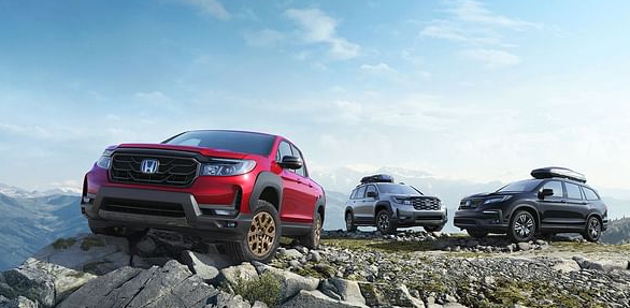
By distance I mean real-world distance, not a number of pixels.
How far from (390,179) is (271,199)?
1320 centimetres

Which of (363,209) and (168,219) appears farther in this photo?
(363,209)

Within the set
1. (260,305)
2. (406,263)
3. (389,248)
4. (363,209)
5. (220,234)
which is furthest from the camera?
(363,209)

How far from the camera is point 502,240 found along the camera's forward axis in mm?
14548

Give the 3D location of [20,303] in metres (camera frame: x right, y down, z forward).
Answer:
(-3.16, 1.61, 5.31)

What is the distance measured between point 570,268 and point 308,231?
15.3 feet

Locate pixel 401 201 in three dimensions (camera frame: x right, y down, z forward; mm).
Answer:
(3131, 1717, 17695)

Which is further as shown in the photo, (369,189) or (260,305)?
(369,189)

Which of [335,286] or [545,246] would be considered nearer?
[335,286]

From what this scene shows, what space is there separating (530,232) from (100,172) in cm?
1178

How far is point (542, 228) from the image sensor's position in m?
14.3

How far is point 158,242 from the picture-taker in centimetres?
793

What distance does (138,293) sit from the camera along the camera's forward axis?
18.1ft

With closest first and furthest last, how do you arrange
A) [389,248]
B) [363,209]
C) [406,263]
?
1. [406,263]
2. [389,248]
3. [363,209]

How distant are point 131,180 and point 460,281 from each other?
15.7 feet

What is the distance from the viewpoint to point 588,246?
14464 millimetres

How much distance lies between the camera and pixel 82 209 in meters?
7.21

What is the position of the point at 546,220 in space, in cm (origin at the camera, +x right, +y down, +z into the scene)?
(687, 198, 1443)

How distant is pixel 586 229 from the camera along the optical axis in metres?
15.5

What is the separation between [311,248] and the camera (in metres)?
9.81

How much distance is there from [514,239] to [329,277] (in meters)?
8.65

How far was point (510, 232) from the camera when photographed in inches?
537

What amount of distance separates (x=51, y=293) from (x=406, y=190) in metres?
14.4
